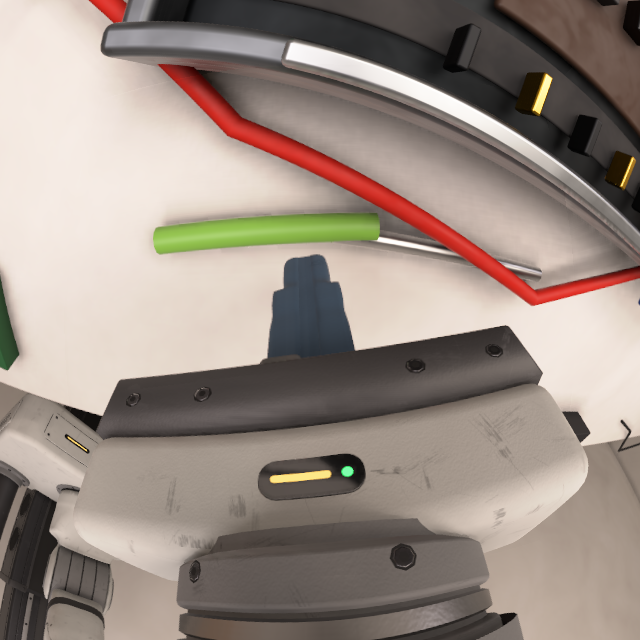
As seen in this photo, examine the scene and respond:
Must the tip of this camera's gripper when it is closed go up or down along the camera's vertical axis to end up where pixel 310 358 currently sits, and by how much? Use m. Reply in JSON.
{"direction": "down", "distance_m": 0.033}

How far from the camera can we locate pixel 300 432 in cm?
6.1

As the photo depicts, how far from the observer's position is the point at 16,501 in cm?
58.4

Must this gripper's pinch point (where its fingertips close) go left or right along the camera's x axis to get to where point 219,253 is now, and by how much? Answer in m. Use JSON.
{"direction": "left", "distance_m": 0.067}

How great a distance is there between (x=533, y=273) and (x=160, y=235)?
29.4 centimetres

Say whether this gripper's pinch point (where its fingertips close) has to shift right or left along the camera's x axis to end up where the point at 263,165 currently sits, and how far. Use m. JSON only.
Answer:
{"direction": "left", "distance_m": 0.030}

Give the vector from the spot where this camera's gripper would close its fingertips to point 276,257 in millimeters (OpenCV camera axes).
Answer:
(-25, -22, 70)

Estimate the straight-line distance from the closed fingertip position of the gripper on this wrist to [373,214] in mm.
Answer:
75

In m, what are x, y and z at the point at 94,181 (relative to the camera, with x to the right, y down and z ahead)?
(-0.162, -0.100, 0.180)

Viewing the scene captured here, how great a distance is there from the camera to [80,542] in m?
0.34

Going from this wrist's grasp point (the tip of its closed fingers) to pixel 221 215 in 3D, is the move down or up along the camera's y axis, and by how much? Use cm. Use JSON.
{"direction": "up", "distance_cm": 4.9}

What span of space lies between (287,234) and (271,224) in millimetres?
12

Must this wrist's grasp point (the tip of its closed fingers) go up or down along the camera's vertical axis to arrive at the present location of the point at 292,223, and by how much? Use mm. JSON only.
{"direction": "up", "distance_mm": 38}

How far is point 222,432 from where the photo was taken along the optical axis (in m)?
0.07

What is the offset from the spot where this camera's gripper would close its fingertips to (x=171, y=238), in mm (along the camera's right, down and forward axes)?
(-92, -31, 34)

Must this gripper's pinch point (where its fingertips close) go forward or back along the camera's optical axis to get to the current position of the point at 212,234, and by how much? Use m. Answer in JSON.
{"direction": "forward", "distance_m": 0.035}

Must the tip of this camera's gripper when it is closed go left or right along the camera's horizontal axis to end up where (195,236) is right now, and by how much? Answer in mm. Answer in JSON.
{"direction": "left", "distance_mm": 75}

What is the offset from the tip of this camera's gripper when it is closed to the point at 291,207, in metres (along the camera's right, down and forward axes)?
(-0.013, -0.053, 0.048)

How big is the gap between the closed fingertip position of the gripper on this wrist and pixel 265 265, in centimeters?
8.2
